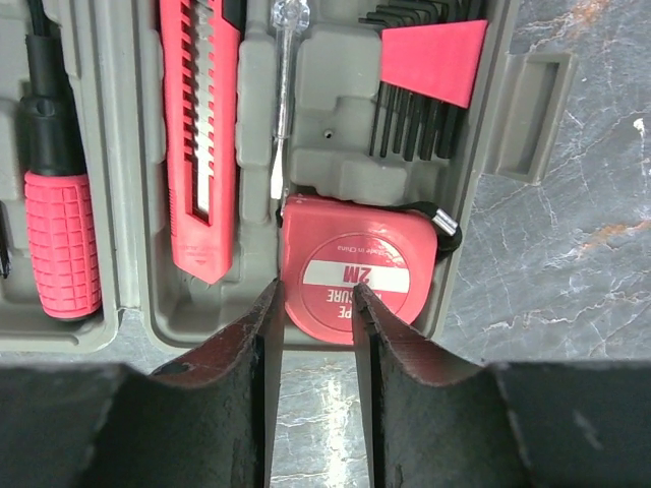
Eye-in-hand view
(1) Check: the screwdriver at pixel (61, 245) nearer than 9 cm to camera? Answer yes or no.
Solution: no
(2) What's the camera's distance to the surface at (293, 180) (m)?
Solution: Depth: 0.147 m.
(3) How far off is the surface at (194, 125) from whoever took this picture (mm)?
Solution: It's 136 mm away.
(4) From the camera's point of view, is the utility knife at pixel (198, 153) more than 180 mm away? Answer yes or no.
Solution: no
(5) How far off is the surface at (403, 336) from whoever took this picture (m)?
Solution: Looks like 0.095 m.
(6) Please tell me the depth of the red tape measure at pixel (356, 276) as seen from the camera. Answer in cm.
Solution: Maybe 15.1 cm.
